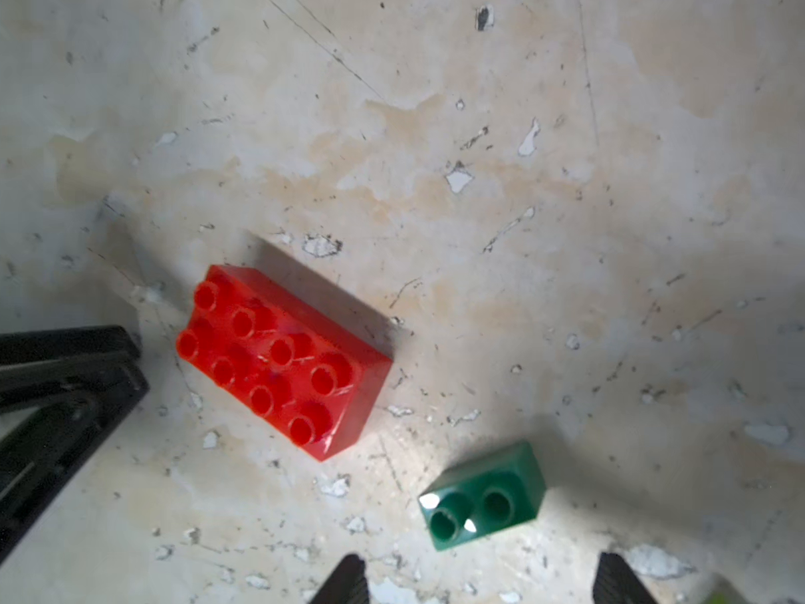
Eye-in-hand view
Question: Suppose a hand passes sideways just in front of the lens, blocking the long red brick seen at x=286, y=359 earlier than the small dark-green brick seen at x=483, y=493. From which side, left or right, did it enter?
Answer: left

Question: Would a hand coming straight in from the left edge of the frame pass the long red brick seen at x=286, y=359's horizontal position before reaching the small dark-green brick seen at x=483, y=493's?
Answer: yes

Question: Would a line sliding down from the top of the photo reach the small dark-green brick seen at x=483, y=493 before the long red brick seen at x=286, y=359?
Answer: no

